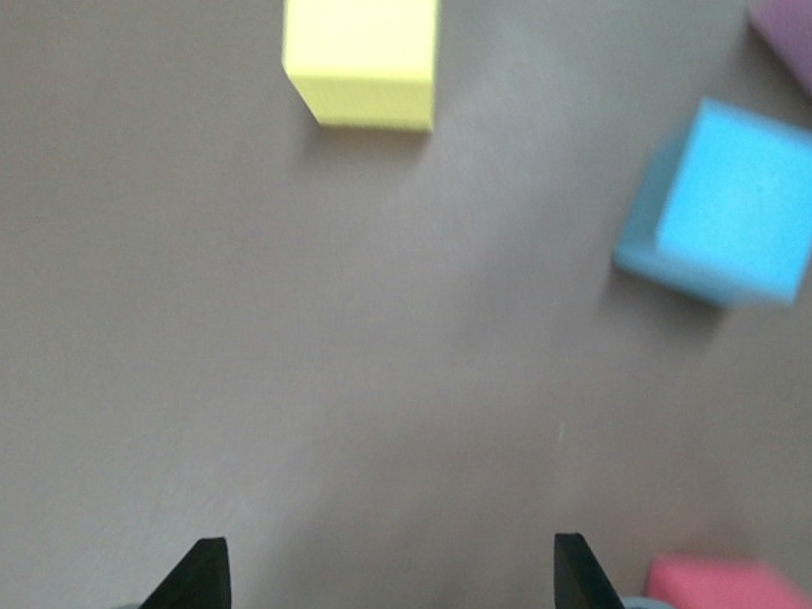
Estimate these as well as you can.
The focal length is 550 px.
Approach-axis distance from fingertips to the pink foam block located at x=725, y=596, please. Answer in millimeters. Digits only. 94
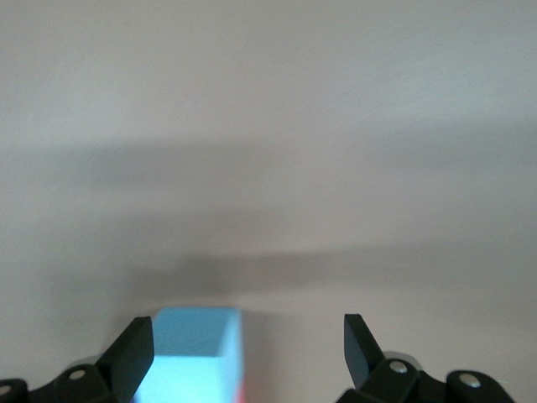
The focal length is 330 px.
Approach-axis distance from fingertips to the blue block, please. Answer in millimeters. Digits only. 15
